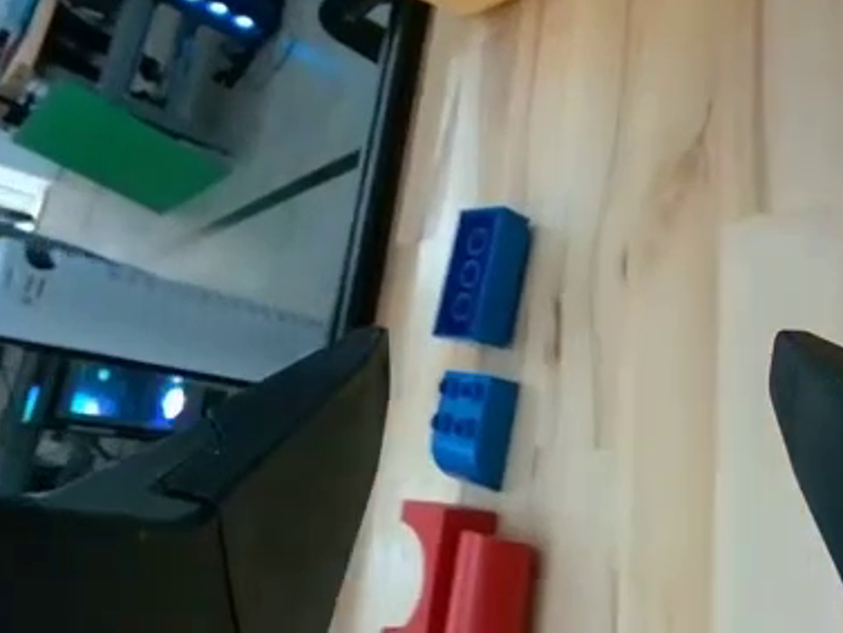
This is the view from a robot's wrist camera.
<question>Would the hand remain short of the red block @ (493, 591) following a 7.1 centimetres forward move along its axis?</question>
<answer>Yep.</answer>
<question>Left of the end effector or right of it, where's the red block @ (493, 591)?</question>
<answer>left</answer>
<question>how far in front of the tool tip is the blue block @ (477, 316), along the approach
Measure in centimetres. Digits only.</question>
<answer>20.3</answer>
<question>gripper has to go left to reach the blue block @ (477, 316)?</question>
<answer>Yep.</answer>
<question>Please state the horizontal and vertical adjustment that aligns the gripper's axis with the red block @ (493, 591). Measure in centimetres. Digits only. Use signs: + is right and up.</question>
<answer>(-2.1, -16.7)</answer>
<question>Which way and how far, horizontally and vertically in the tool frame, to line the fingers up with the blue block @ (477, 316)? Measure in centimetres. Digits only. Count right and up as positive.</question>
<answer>(-3.1, -9.2)</answer>
